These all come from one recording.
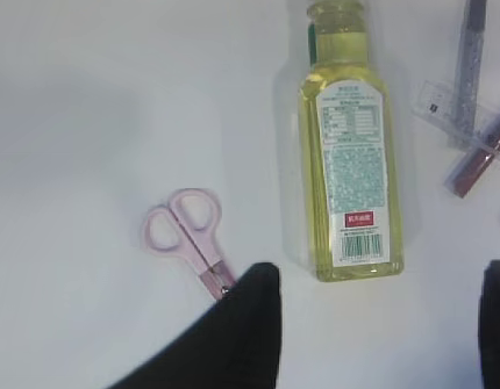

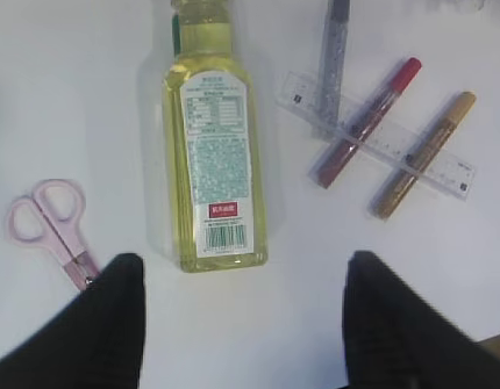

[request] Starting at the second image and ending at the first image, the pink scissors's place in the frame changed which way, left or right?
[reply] right
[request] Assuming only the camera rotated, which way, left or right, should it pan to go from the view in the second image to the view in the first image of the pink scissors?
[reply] left
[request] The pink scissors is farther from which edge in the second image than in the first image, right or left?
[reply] right
